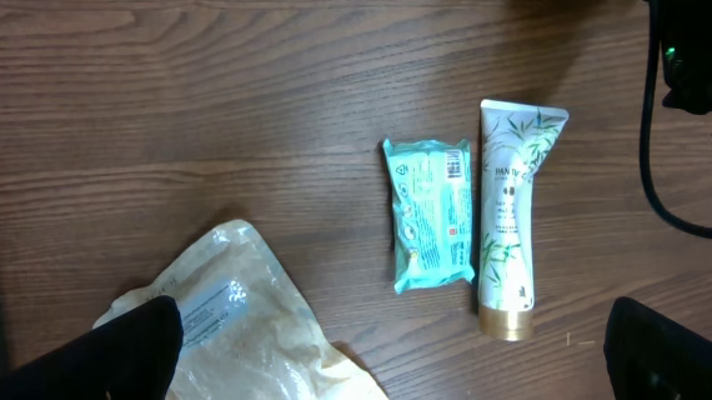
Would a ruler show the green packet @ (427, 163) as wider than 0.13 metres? No.
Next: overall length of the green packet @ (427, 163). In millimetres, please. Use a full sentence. The actual length of the green packet @ (427, 163) is close to 124 millimetres.
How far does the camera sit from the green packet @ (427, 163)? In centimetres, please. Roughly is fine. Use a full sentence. Looking through the camera, the green packet @ (427, 163) is about 35 centimetres away.
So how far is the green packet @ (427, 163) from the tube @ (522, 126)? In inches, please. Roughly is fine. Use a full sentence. The vector from the green packet @ (427, 163) to the tube @ (522, 126) has a length of 4 inches.
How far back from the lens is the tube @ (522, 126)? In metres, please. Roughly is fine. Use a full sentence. From the viewpoint of this photo, the tube @ (522, 126) is 0.36 metres away.
